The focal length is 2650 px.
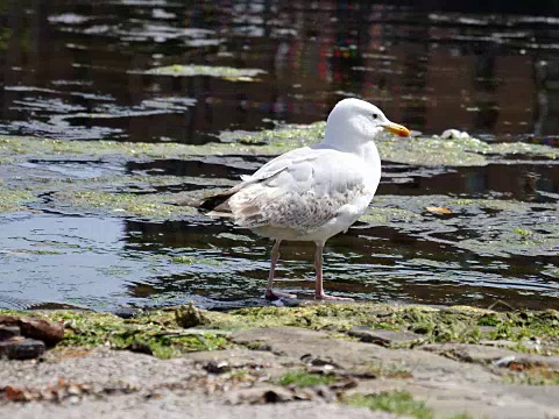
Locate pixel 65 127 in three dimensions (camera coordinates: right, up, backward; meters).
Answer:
(-2.34, 0.90, -29.02)

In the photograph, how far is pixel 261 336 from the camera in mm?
13188

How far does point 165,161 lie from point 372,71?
18.6 m

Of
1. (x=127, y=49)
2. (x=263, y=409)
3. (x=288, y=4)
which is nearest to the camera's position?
(x=263, y=409)

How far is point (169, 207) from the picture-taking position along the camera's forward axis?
71.1 feet

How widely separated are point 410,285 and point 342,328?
4059mm

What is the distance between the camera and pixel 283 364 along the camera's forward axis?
11930 mm

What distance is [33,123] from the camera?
29.2m

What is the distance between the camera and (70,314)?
1462 cm

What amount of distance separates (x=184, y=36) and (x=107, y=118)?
69.1 feet

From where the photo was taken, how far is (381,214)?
22104mm

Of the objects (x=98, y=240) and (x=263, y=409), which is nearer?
(x=263, y=409)

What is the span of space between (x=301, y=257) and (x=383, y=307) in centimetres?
401

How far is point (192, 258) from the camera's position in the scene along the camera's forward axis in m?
18.7

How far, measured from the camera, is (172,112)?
32259 mm

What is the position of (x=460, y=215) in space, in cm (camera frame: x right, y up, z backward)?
(153, -5, -2240)

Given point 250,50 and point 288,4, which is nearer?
point 250,50

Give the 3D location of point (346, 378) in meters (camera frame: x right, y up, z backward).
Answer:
(0.28, -0.72, -11.25)

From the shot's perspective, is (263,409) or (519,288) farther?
(519,288)

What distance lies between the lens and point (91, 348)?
1256cm

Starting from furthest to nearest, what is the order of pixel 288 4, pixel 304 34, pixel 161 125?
pixel 288 4 > pixel 304 34 > pixel 161 125

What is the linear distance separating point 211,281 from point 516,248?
3.48 m

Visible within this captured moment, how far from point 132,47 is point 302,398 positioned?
36202mm
